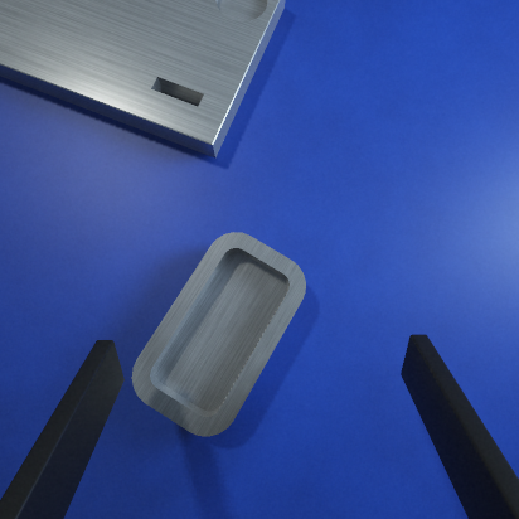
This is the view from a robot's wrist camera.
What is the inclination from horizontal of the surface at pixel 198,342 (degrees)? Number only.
0
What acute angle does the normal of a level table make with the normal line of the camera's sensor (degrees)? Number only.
11
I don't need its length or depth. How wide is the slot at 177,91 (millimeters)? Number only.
8
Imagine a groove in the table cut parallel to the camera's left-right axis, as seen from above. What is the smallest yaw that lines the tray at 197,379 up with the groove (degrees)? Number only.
59
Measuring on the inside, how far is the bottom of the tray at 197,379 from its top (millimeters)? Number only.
10
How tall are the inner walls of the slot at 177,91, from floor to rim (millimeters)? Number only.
12
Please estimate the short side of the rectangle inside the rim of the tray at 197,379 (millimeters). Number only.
36
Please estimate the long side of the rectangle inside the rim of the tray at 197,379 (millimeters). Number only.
74
